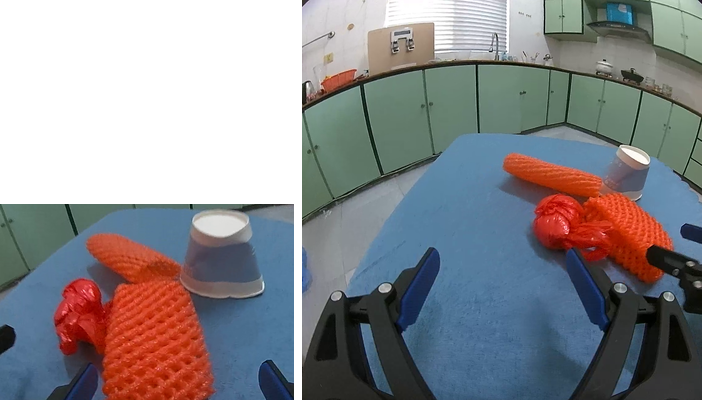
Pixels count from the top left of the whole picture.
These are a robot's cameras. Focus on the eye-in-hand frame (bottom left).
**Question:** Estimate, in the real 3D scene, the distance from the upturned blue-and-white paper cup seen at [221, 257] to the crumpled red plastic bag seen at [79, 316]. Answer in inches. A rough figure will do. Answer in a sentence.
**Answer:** The Euclidean distance from the upturned blue-and-white paper cup seen at [221, 257] to the crumpled red plastic bag seen at [79, 316] measures 5 inches.

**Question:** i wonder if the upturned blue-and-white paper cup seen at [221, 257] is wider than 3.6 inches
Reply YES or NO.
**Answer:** NO

